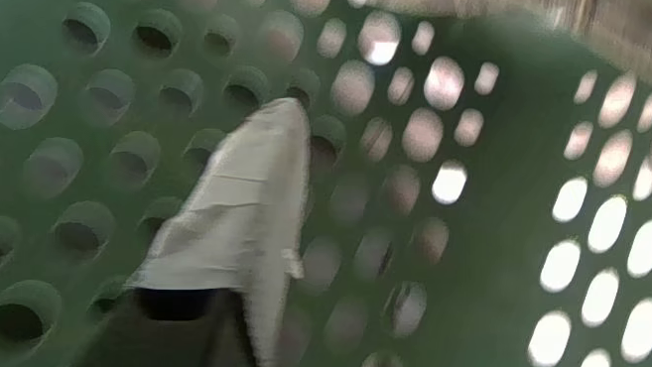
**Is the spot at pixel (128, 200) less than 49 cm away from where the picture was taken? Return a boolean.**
True

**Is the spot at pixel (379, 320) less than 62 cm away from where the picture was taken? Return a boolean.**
True

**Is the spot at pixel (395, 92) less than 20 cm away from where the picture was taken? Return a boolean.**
False

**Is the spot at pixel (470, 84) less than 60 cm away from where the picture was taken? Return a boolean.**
True

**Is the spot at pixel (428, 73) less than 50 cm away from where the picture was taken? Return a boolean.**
True

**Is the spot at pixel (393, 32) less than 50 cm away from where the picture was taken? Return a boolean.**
True

